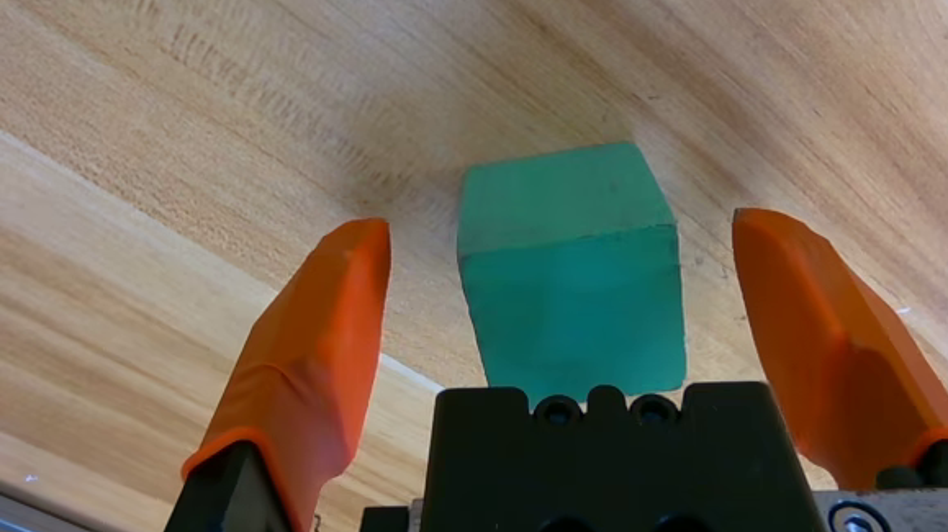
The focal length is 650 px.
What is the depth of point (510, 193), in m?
0.137
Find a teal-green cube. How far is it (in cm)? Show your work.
Position in the image: (568, 257)
Opposite edges: (463, 289), (678, 262)
Span in pixels = √((678 - 463)² + (289 - 262)²) = 217 px
Physical span ≈ 4.0 cm
Depth = focal length × physical span / span in pixels = 650 × 4.0 / 217 = 12.0 cm
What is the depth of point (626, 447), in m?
0.072
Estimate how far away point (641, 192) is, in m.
0.128
